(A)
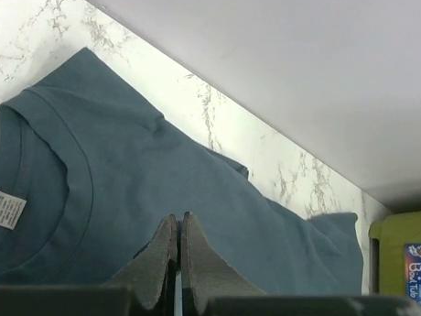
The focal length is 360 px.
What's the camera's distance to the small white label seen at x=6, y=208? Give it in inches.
11.1 inches
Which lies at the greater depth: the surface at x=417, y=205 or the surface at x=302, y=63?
The surface at x=417, y=205
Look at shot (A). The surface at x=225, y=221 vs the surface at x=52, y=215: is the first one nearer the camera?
No
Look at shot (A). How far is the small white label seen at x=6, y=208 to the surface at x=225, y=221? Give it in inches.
9.6 inches
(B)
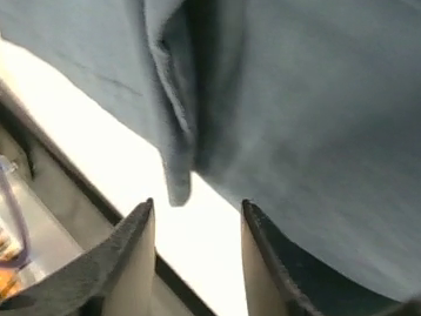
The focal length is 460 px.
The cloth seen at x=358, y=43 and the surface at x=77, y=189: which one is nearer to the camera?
The cloth seen at x=358, y=43
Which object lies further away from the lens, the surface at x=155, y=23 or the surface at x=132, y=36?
The surface at x=132, y=36
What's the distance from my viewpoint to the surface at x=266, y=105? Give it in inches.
5.7 inches
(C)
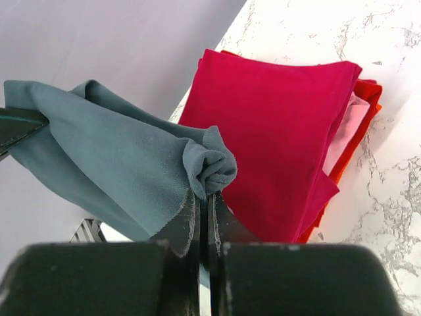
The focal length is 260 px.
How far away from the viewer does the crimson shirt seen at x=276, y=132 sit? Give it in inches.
11.4 inches
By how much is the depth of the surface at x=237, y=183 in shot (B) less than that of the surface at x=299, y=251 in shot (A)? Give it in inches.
13.4 inches
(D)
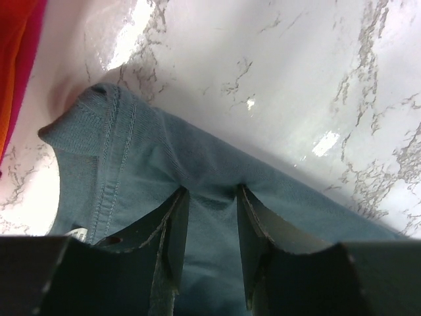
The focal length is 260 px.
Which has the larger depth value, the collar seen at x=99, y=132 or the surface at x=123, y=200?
The surface at x=123, y=200
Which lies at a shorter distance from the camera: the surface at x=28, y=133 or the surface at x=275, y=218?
The surface at x=275, y=218
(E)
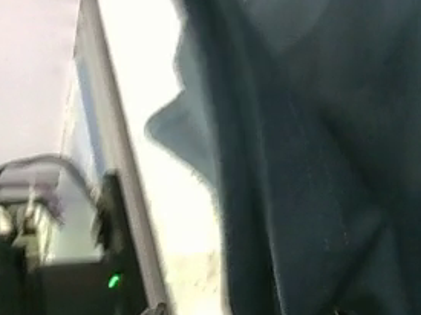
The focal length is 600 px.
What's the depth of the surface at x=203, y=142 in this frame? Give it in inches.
10.0 inches
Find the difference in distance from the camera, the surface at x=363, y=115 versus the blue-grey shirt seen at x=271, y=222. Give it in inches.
0.9 inches
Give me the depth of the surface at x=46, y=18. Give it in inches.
24.9 inches
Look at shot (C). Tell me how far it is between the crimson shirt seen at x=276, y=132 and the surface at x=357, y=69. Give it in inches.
4.0 inches
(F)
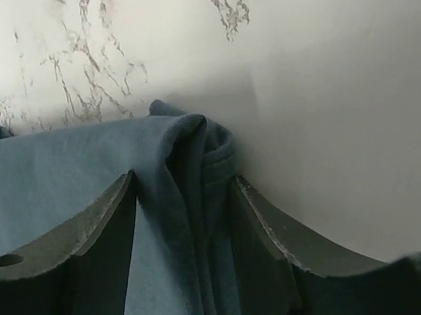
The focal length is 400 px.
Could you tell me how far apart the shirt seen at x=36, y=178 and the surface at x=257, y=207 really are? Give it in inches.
5.2 inches
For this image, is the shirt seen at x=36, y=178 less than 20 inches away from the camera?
Yes
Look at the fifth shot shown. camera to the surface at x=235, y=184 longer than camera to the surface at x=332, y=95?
No
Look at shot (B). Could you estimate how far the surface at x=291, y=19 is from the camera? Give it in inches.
4.7 inches
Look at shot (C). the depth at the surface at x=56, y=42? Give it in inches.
15.9 inches
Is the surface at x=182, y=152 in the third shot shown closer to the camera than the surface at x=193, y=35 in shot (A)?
Yes
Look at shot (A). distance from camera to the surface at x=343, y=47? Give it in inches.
16.1 inches
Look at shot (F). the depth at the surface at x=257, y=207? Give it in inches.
4.3 inches
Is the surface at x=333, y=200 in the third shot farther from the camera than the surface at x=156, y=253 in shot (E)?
No
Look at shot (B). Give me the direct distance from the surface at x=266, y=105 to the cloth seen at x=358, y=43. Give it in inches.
1.6 inches
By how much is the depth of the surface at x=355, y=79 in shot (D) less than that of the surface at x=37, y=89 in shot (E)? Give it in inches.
22.3 inches
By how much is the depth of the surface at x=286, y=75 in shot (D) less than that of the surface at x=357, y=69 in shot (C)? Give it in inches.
5.4 inches
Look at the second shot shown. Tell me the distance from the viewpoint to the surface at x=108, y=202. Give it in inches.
12.7 inches
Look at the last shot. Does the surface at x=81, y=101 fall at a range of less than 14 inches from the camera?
Yes
